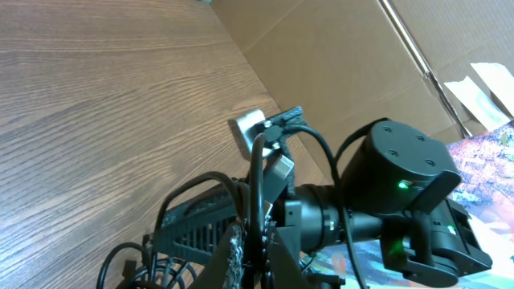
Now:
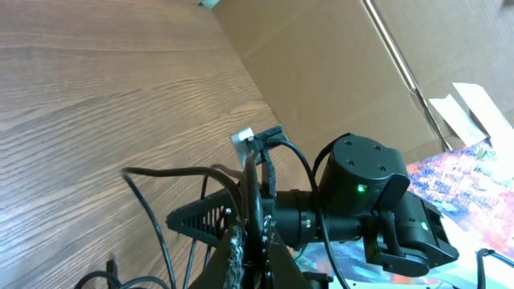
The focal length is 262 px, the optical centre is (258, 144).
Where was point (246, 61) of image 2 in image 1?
[248, 54]
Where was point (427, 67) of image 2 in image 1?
[441, 48]
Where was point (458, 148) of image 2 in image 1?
[479, 134]
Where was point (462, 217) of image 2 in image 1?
[485, 207]
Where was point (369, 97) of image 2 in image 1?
[378, 84]
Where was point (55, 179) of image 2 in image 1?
[45, 188]
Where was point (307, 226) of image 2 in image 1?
moved
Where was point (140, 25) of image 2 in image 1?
[134, 23]
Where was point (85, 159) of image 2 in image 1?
[78, 165]
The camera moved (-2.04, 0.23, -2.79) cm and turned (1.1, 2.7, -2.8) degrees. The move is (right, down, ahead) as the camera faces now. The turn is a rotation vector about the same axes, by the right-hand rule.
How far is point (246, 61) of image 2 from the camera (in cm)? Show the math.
Same point in image 1: (248, 54)
Lens distortion: small
With the camera's turn undone = (248, 54) rotated by (-1.1, -2.7, 2.8) degrees = (240, 59)
Parallax in x = 240 - 246 = -6 px, too small to triangulate
Estimated depth ≈ 95.9 cm
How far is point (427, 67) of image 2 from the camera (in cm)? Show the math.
Same point in image 1: (441, 48)
Lens distortion: small
With the camera's turn undone = (441, 48) rotated by (-1.1, -2.7, 2.8) degrees = (426, 65)
Parallax in y = 65 - 67 = -2 px, too small to triangulate
Estimated depth ≈ 74.4 cm
